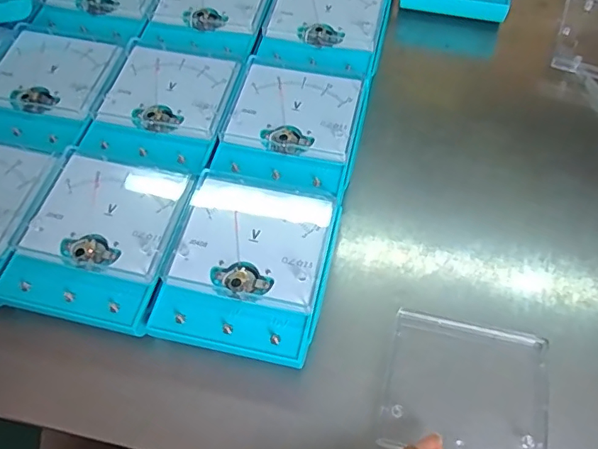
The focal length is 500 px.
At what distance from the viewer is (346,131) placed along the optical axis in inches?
14.71

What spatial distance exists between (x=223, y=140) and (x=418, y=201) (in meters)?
0.15

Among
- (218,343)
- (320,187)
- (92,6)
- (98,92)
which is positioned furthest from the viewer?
(92,6)

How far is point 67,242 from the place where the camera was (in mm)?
342

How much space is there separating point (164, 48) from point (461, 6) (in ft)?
0.87

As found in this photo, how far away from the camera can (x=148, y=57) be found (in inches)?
16.39

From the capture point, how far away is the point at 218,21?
0.44 m

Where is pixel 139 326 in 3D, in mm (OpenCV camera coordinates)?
(-99, 63, 321)

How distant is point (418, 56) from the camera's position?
0.45 metres

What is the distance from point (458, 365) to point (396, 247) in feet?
0.30

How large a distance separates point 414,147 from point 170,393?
10.01 inches

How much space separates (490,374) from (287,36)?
12.13 inches

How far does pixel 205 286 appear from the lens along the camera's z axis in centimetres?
32.2

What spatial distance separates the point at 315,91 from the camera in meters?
0.39

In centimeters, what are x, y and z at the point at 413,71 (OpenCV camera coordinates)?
(10.2, -13.7, 44.1)

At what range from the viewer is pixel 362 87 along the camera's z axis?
1.269ft

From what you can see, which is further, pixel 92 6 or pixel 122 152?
pixel 92 6

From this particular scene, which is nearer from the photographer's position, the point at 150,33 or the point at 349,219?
the point at 349,219

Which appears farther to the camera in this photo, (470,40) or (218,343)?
(470,40)

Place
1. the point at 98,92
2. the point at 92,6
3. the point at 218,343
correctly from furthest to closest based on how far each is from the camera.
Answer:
the point at 92,6, the point at 98,92, the point at 218,343

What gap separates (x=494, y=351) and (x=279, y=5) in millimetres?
332

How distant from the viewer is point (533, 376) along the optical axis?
0.31 metres

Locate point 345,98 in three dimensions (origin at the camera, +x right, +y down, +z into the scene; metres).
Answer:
(0.037, -0.098, 0.387)
